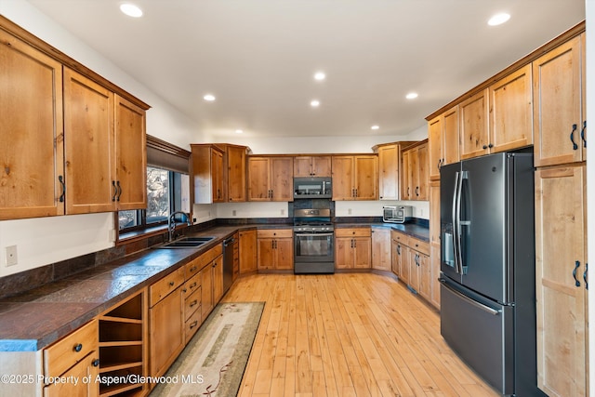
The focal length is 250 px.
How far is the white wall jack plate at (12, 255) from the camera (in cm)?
153.6
